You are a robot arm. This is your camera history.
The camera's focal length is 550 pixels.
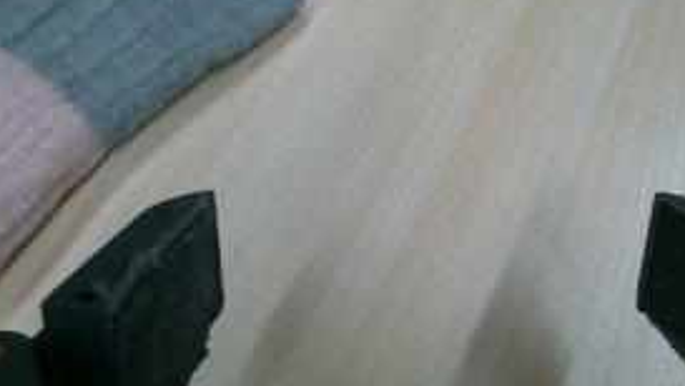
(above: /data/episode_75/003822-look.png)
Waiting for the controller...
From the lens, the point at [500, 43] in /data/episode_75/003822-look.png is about 14.9 centimeters away.
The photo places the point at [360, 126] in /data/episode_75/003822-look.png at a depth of 14.1 centimeters.
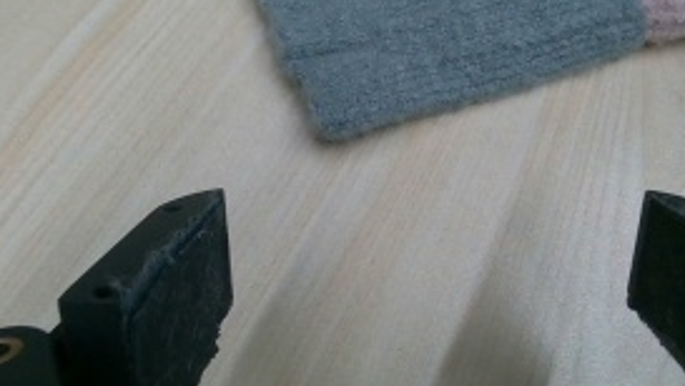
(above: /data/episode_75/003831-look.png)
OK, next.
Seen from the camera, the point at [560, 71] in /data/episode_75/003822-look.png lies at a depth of 14.5 centimeters.
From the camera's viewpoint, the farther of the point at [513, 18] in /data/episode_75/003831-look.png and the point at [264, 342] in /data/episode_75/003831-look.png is the point at [513, 18] in /data/episode_75/003831-look.png.
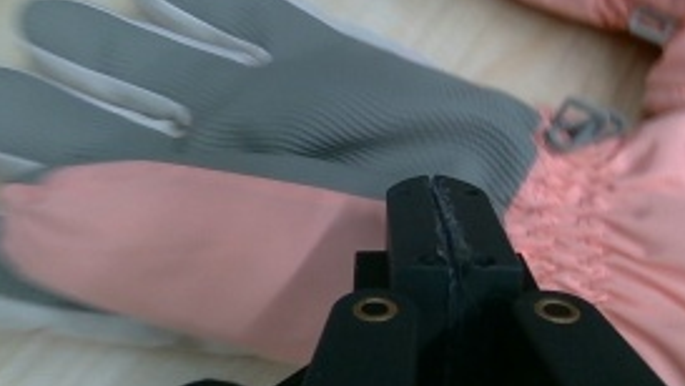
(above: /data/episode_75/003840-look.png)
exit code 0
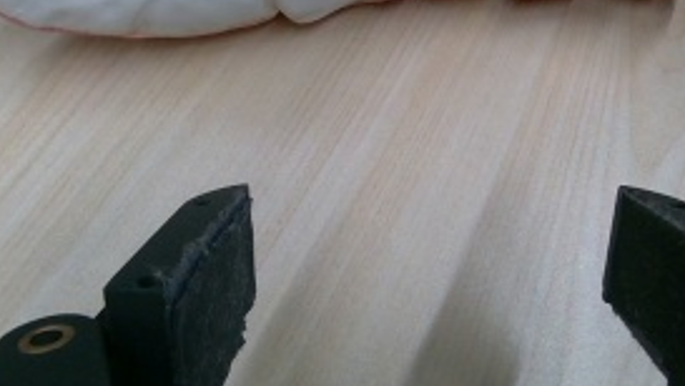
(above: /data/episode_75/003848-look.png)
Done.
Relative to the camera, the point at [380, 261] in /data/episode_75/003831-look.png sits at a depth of 12.6 centimeters.
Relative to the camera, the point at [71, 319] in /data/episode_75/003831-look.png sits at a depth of 6.4 centimeters.
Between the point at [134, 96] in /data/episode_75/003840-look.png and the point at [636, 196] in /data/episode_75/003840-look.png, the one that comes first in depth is the point at [636, 196] in /data/episode_75/003840-look.png.
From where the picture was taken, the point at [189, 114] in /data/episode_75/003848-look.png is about 14.3 centimeters away.
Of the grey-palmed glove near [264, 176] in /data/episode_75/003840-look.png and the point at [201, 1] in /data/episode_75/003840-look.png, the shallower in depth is the grey-palmed glove near [264, 176] in /data/episode_75/003840-look.png.
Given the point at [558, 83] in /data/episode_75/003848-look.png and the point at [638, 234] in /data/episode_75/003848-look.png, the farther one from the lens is the point at [558, 83] in /data/episode_75/003848-look.png.
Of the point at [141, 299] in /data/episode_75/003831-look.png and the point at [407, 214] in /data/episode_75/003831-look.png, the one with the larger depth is the point at [407, 214] in /data/episode_75/003831-look.png.
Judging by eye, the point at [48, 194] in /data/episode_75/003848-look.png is 13.2 centimeters from the camera.
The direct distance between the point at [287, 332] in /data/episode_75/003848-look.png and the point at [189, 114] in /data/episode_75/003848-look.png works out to 6.2 centimeters.
